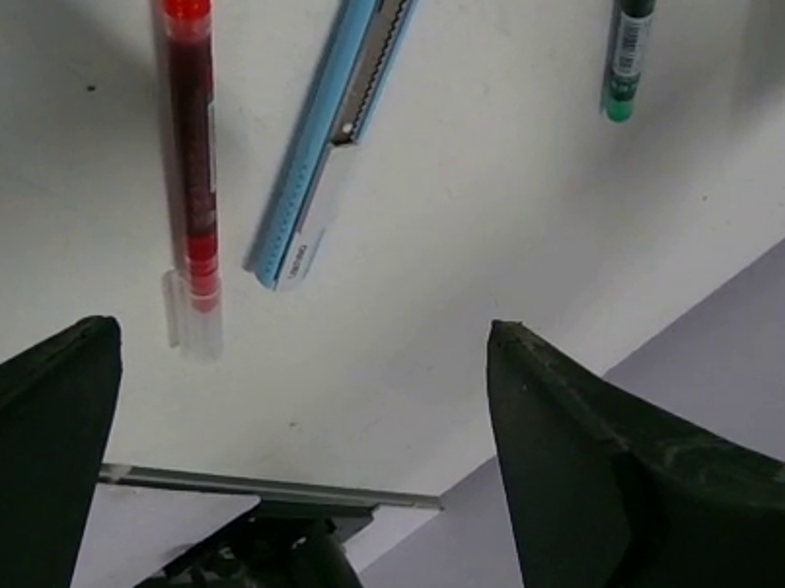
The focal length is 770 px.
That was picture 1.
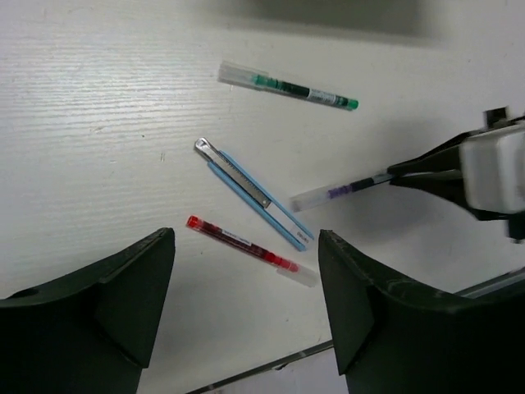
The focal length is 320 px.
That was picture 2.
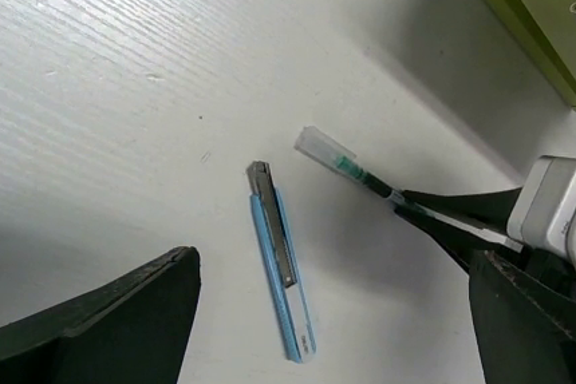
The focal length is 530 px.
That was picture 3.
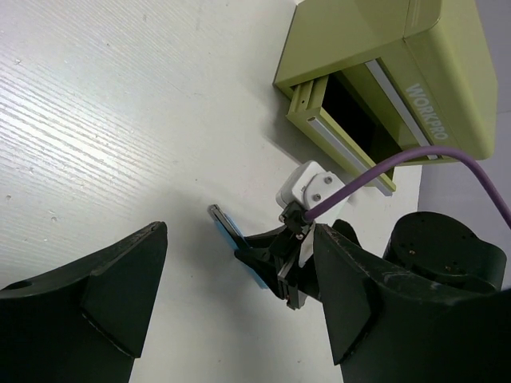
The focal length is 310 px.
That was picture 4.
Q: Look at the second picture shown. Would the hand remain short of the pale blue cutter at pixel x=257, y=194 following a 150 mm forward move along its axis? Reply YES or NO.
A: NO
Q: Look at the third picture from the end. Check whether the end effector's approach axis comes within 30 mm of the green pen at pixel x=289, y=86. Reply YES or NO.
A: NO
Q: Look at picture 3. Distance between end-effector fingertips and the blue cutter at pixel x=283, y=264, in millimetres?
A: That's about 178 mm.
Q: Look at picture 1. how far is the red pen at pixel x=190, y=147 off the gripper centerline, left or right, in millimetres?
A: Around 27 mm to the left.
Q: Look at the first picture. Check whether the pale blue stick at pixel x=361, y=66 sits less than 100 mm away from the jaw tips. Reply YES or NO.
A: YES
